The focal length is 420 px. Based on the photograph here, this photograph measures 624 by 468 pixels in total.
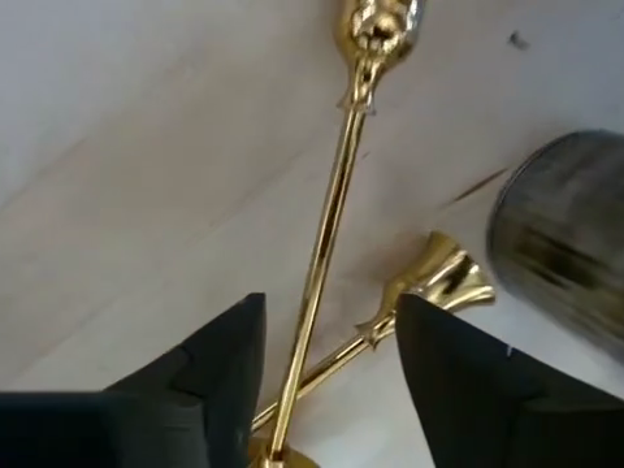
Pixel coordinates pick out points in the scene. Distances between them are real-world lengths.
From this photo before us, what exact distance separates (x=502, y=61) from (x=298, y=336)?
0.12m

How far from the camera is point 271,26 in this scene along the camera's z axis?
0.418ft

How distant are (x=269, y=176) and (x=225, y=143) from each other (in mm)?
18

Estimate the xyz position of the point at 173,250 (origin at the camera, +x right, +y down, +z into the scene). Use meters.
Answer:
(-0.048, 0.006, 0.144)

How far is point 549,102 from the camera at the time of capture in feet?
0.53

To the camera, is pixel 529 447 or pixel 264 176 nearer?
pixel 529 447

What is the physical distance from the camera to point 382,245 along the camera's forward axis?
165 mm

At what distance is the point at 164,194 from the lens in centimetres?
13.7

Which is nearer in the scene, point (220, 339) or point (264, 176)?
point (220, 339)

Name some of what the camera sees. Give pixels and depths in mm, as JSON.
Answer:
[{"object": "cup", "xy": [606, 247], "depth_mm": 131}]

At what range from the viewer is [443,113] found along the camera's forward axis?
5.97 inches

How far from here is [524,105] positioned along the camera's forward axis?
0.16m

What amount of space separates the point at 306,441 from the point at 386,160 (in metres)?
0.13

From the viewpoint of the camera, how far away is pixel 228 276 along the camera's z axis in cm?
15.3

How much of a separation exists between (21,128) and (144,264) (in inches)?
2.19

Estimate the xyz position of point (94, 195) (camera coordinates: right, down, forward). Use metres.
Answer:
(-0.070, -0.012, 0.131)

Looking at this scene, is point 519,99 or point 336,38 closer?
point 336,38

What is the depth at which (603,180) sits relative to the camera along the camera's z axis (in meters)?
0.14
